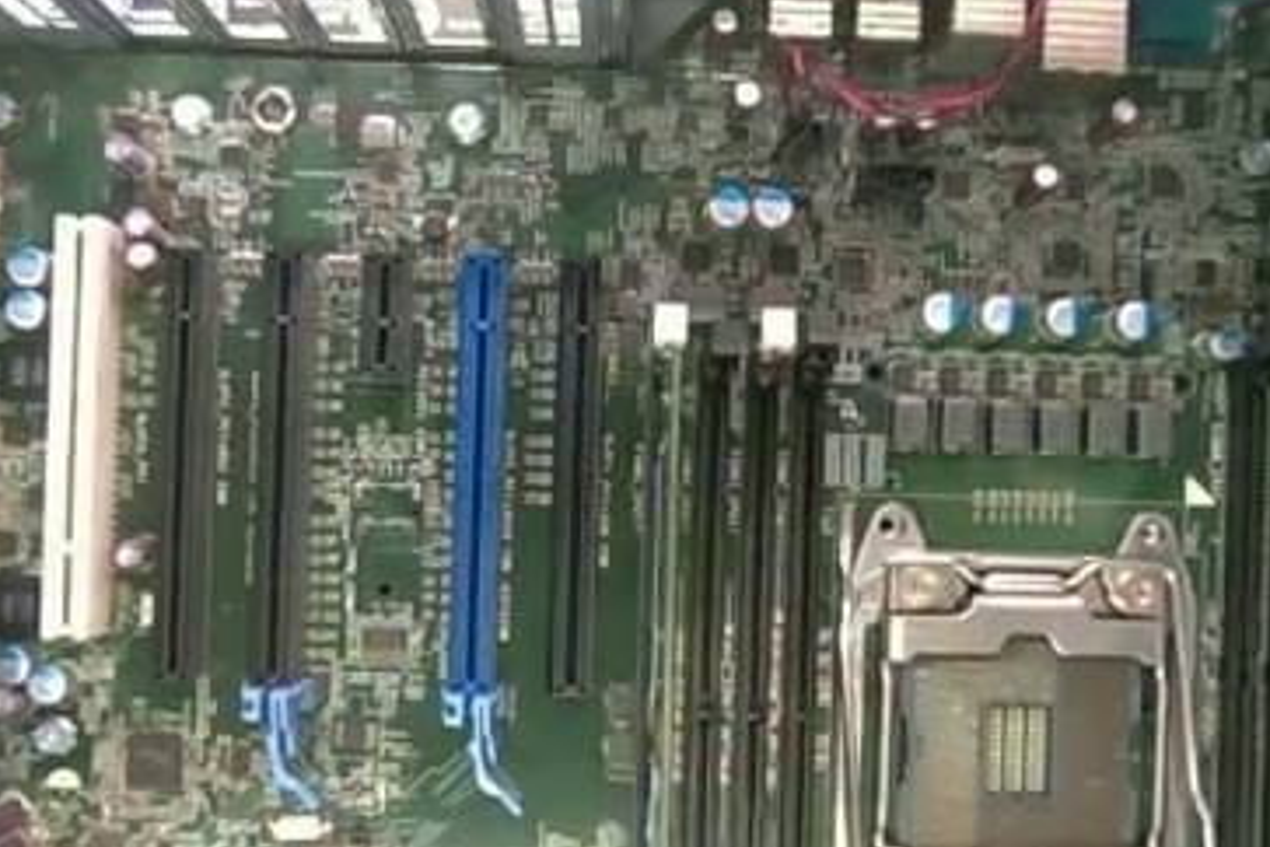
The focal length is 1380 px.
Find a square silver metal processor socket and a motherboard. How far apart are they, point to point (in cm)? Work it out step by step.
Square silver metal processor socket: at (1023, 785), depth ≈ 29.5 cm
Motherboard: at (680, 509), depth ≈ 29.6 cm
Offset in the image plane ≈ 9.5 cm
Depth offset = 29.6 - 29.5 = 0.1 cm
Distance = √(offset in the image plane² + depth offset²) = √(9.5² + 0.1²) = 9.5 cm
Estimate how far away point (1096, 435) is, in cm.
29.4
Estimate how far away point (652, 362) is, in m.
0.296
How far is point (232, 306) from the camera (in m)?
0.295
